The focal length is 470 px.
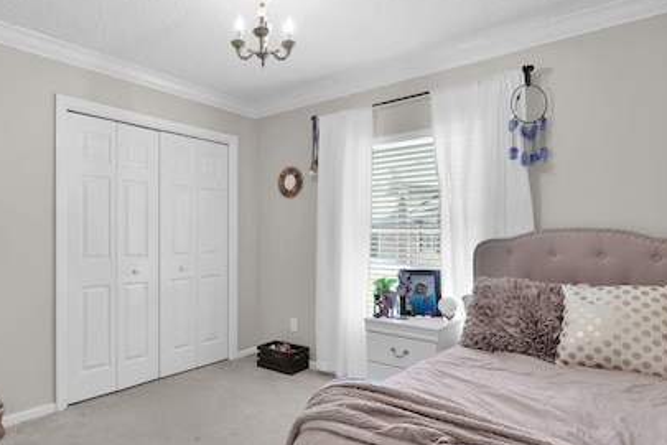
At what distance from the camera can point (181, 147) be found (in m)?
3.90

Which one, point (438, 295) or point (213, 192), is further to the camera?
point (213, 192)

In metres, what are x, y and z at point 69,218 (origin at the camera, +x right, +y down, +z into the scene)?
(-1.86, -0.03, 3.05)

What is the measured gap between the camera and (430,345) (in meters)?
3.00

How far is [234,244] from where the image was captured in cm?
438

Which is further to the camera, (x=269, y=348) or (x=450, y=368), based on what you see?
(x=269, y=348)

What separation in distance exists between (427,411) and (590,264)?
6.16 feet

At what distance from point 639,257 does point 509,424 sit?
1.72 m

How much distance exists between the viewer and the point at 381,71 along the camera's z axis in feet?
12.5

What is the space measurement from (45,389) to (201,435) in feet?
3.84

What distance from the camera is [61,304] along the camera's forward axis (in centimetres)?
294

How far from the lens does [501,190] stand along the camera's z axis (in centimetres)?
321

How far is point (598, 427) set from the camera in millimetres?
1575

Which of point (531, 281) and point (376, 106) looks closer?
point (531, 281)

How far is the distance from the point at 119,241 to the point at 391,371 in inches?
86.1

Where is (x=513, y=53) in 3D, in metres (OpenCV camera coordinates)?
(1.15, -1.10, 3.30)

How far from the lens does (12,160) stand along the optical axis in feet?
8.96

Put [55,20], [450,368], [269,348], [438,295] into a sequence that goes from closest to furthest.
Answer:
[450,368]
[55,20]
[438,295]
[269,348]

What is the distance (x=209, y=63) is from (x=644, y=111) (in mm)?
2779

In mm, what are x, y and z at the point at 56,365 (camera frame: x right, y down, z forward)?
(-1886, 971, 2904)

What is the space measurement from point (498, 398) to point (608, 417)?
1.07 ft

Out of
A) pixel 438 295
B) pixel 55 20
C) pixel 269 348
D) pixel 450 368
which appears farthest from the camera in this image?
pixel 269 348

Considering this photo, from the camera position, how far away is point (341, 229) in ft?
12.8
